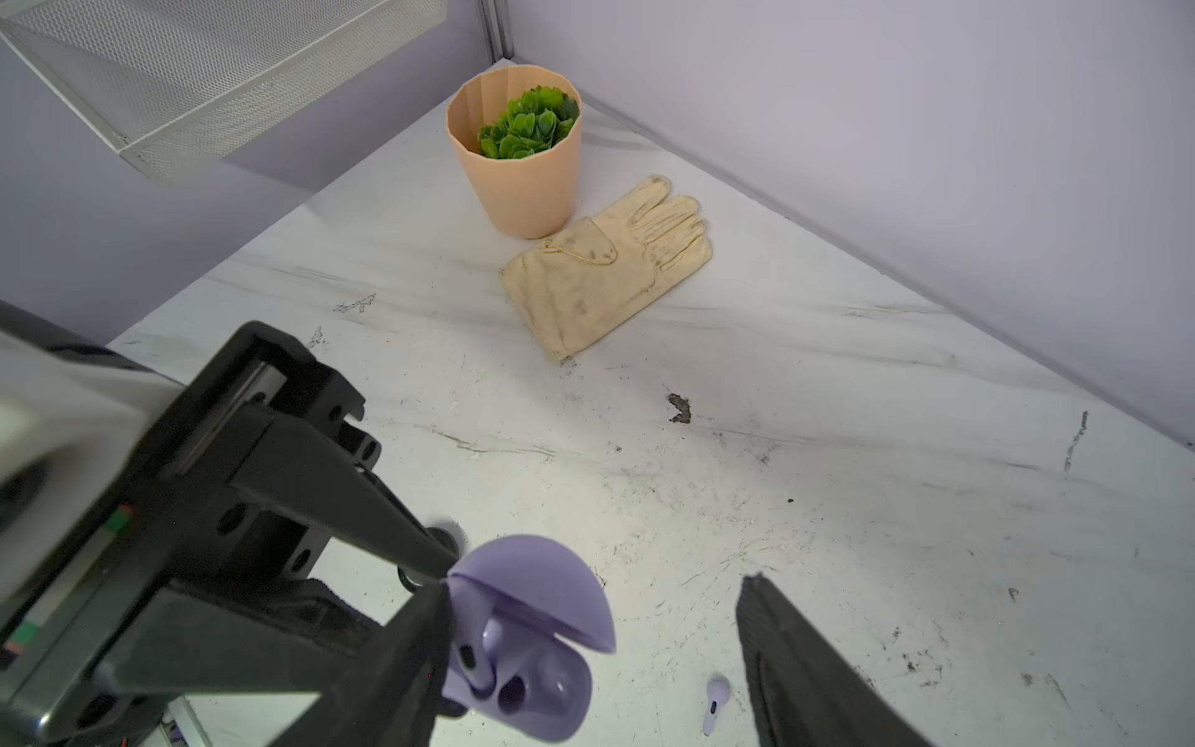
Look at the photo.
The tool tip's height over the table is 290 millimeters.
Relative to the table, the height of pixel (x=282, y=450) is 288 millimeters.
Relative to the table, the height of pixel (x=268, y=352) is 286 millimeters.
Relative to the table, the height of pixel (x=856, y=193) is 44 millimeters.
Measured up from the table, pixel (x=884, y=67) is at 157 millimeters.
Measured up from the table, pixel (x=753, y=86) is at 97 millimeters.
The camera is 397 millimeters above the table.
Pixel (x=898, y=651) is 0 millimeters above the table.
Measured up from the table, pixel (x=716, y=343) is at 0 millimeters.
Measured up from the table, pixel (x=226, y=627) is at 286 millimeters.
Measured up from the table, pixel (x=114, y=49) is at 188 millimeters.
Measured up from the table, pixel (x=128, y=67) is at 174 millimeters.
